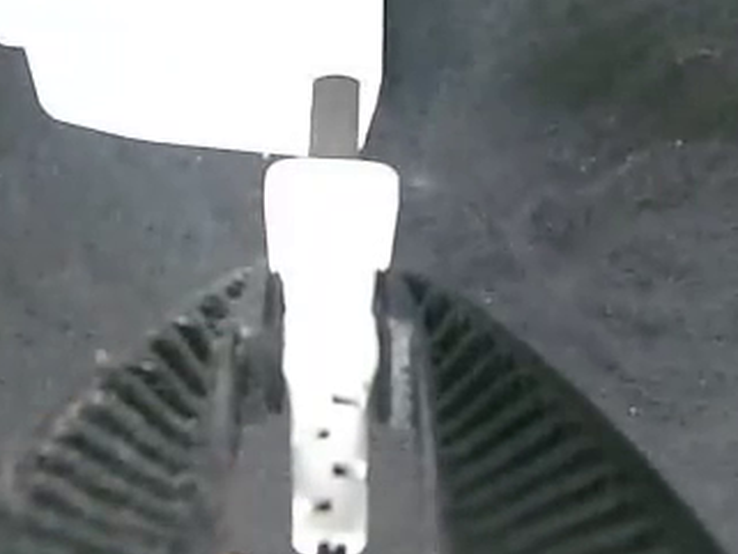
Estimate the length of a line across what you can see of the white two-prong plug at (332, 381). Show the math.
Real size ~ 4.8 cm
Opposite edges: (332, 159), (332, 545)
Size in pixels = 545 - 159 = 386 px
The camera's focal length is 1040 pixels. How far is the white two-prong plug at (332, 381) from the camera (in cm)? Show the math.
Distance from the camera = focal length * real size / size in pixels = 1040 * 4.8 / 386 = 12.9 cm
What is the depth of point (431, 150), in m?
0.170
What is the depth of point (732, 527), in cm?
22.3
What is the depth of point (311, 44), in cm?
13.0
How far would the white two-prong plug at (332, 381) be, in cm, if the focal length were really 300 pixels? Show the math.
Distance from the camera = focal length * real size / size in pixels = 300 * 4.8 / 386 = 3.7 cm
